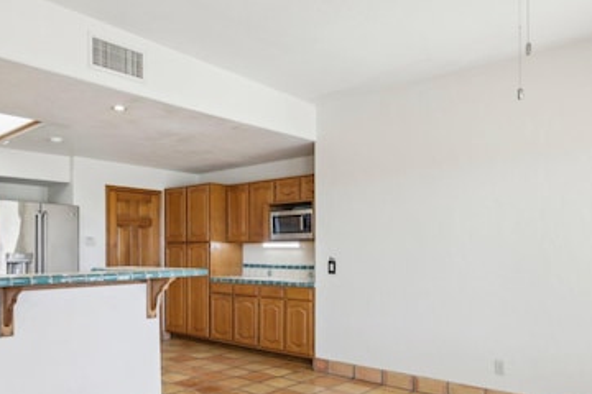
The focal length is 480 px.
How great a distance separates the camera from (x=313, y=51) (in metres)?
3.66

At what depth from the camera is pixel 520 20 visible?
3315 millimetres

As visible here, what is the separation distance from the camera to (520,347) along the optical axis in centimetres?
366

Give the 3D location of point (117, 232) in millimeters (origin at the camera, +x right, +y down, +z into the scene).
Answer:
(-2298, 459, 5991)

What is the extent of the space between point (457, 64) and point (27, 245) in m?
4.54

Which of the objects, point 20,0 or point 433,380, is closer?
point 20,0

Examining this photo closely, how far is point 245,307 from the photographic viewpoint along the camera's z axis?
18.0 ft

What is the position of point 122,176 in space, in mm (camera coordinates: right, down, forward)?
(-2241, -252, 6092)

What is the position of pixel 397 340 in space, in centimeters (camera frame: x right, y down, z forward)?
(87, 127, 423)

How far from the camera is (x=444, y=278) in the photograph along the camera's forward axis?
4040 millimetres

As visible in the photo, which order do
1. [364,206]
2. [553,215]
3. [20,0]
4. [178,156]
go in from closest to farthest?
[20,0] < [553,215] < [364,206] < [178,156]

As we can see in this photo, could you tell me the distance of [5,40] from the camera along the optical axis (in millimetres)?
2598

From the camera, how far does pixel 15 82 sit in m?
2.95

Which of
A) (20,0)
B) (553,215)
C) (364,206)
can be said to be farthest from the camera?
(364,206)

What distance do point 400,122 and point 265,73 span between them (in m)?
1.25

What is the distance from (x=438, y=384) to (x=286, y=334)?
1667 millimetres

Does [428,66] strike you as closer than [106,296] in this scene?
No

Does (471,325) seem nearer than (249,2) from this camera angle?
No

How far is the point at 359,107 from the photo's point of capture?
4647mm

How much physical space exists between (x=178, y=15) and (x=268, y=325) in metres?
3.37

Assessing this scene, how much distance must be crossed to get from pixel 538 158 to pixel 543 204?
1.09 feet

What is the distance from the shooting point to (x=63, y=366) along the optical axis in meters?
2.74

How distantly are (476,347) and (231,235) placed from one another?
3239 mm
